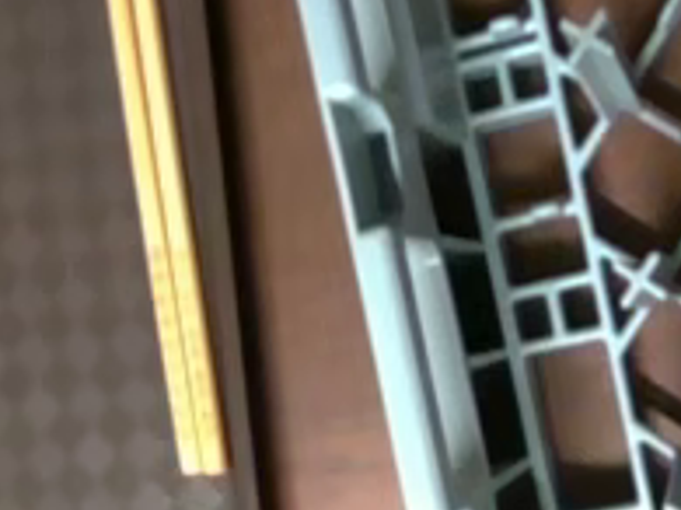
[request] So how far away from us is the point at <473, 99> in this picture? Use a full sentence.
[reply] From the lens, the point at <473, 99> is about 13.0 inches away.
[request] Say whether the point at <343, 158> is located less than 21 inches from the camera that shot this. Return a boolean.
[reply] True
[request] How distant is the point at <326, 33> from the point at <343, 158>? Use a full sentence.
[reply] Going straight from the point at <343, 158> to the point at <326, 33> covers 1.1 inches.
[request] Between the point at <29, 225> and the point at <375, 235>, what's closest to the camera? Use a full sentence.
[reply] Comparing the point at <29, 225> with the point at <375, 235>, the nearer to the camera is the point at <375, 235>.
[request] Depth of the point at <326, 33> from the viewer? Use a full sentence.
[reply] The distance from the camera to the point at <326, 33> is 10.0 inches.
[request] What is the depth value of the point at <183, 399>? Tell me briefly.
[reply] The depth at the point at <183, 399> is 14.3 inches.
